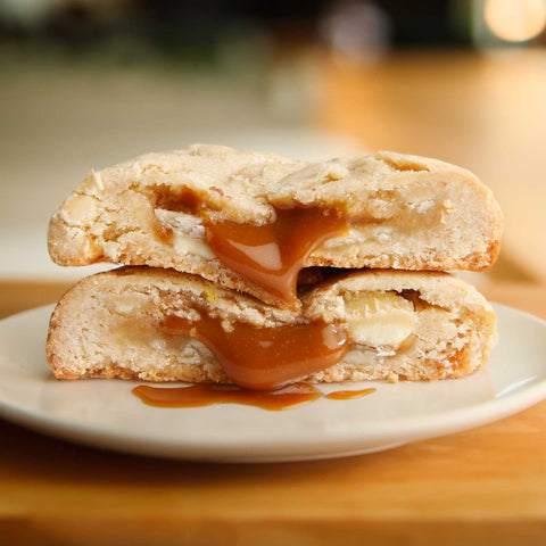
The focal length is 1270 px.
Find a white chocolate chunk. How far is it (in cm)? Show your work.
Position in the image: (379, 319)
Edge pixels: (347, 313), (415, 323)
Size in the image = √((415 - 347)² + (323 - 313)²) = 69 px
Actual size ≈ 1.5 cm
Depth = focal length · actual size / size in the image = 1270 · 1.5 / 69 = 27.6 cm
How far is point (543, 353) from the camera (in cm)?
27.4
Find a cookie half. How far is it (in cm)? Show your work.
Position in the image: (278, 216)
Edge pixels: (52, 216), (499, 216)
Size in the image = 499 - 52 = 447 px
Actual size ≈ 9.4 cm
Depth = focal length · actual size / size in the image = 1270 · 9.4 / 447 = 26.7 cm
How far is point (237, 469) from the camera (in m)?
0.23
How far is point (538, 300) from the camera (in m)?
0.35
